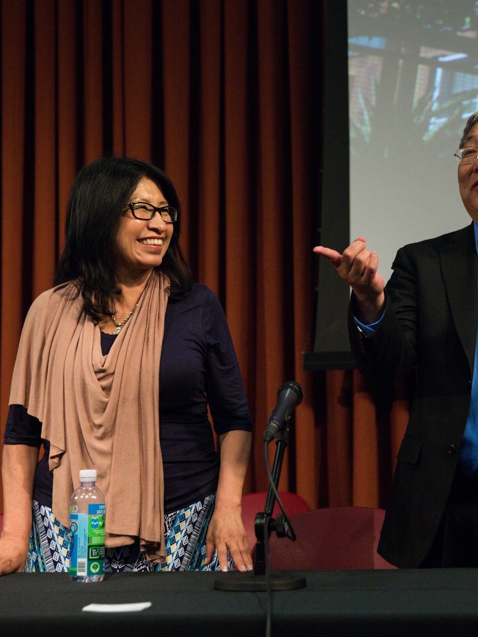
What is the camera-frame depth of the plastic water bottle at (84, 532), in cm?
145.3
